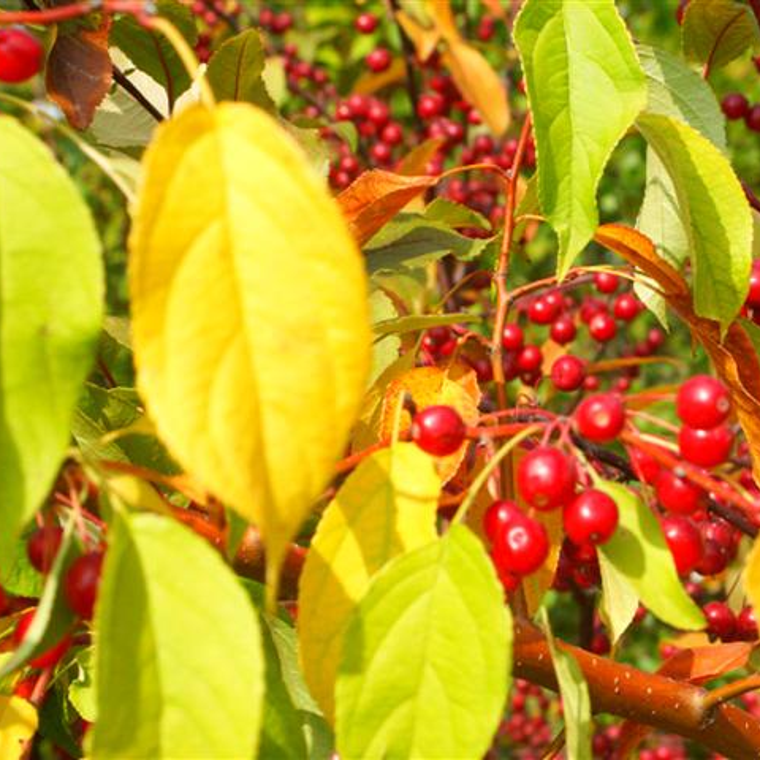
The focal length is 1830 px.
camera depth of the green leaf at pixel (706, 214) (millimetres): 331
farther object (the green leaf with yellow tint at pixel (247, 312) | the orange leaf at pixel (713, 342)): orange leaf
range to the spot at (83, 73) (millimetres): 378
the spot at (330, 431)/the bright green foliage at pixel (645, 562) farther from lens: bright green foliage at pixel (645, 562)
